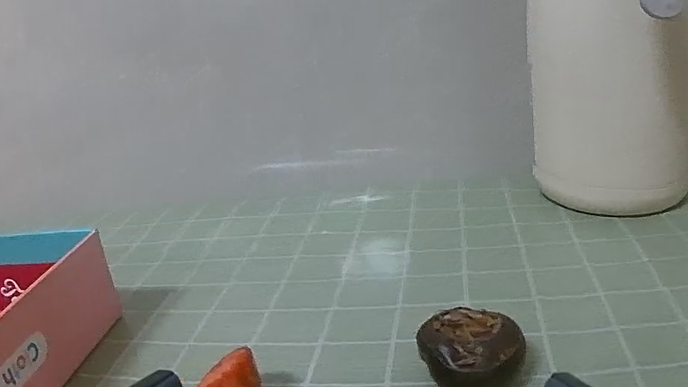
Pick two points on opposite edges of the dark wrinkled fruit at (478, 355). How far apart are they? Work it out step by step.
True size ≈ 4.5 cm
Opposite edges: (416, 338), (518, 366)
Apparent size = √((518 - 416)² + (366 - 338)²) = 106 px
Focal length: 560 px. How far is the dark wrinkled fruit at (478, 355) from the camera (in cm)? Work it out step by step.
Distance = focal length · true size / apparent size = 560 · 4.5 / 106 = 23.8 cm
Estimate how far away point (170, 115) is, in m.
0.538
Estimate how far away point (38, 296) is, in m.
0.245
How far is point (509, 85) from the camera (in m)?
0.474
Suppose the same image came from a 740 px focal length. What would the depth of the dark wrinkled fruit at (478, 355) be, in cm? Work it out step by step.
Distance = focal length · true size / apparent size = 740 · 4.5 / 106 = 31.4 cm
